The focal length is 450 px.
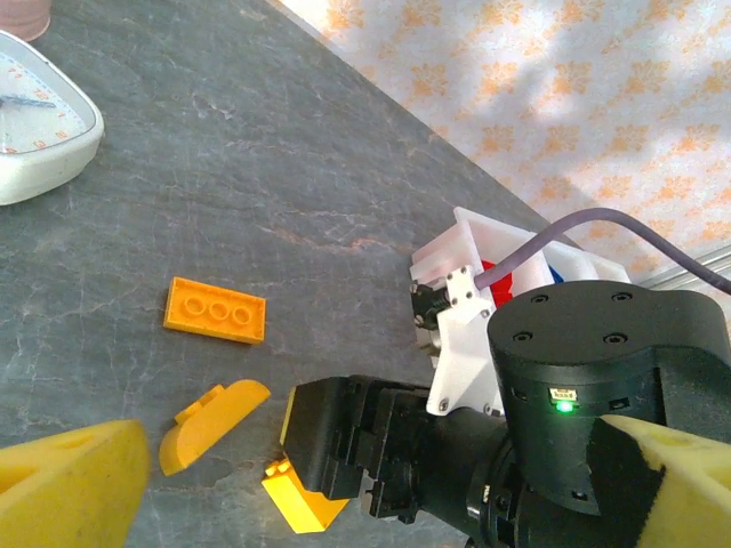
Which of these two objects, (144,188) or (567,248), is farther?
(567,248)

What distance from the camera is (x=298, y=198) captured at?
406 mm

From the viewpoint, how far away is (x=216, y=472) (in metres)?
0.26

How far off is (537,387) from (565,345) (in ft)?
0.05

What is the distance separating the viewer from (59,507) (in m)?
0.07

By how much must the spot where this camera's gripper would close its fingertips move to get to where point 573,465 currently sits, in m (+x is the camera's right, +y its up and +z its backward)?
(0.066, -0.025, -0.046)

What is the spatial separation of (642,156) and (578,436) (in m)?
0.69

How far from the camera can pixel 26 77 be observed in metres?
0.26

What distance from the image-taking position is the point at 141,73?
1.174 feet

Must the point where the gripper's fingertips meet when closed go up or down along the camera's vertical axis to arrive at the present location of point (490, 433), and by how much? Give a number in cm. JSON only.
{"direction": "down", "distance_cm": 3.4}

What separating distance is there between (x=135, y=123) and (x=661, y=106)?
2.160 feet

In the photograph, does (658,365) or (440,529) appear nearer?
(658,365)

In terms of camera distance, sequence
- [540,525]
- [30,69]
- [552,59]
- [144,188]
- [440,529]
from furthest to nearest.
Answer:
[552,59] → [440,529] → [144,188] → [30,69] → [540,525]

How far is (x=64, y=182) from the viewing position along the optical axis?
10.72 inches

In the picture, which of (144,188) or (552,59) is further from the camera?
(552,59)

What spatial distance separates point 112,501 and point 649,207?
870 millimetres

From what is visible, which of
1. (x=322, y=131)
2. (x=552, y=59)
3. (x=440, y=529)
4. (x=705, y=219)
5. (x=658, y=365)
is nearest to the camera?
(x=658, y=365)

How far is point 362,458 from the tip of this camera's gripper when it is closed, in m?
0.13

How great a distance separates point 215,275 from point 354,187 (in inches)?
7.76

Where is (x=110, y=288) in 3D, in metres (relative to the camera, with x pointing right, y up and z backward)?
(-0.151, -0.008, -0.270)

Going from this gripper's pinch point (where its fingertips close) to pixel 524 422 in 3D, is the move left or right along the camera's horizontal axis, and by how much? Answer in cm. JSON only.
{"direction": "right", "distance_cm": 5.3}

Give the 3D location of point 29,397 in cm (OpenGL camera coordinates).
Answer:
(-16.5, -6.1, -22.2)

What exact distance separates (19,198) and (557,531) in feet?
1.00

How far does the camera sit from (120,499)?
3.42 inches

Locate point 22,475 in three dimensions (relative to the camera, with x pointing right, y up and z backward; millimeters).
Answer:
(-54, -32, -71)

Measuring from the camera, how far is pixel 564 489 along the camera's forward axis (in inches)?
5.71

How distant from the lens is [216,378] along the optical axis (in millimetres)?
286
